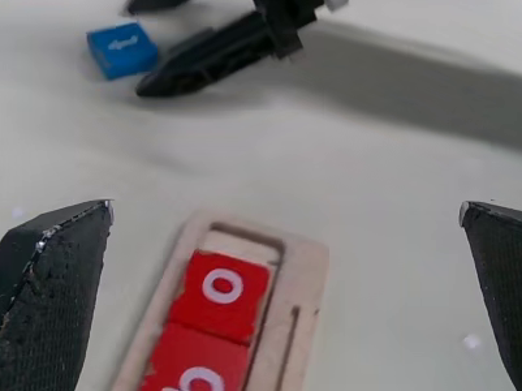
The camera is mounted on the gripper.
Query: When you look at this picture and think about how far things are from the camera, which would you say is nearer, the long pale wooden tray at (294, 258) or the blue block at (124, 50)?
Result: That would be the long pale wooden tray.
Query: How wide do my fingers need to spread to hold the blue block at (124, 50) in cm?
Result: Just about 3.0 centimetres.
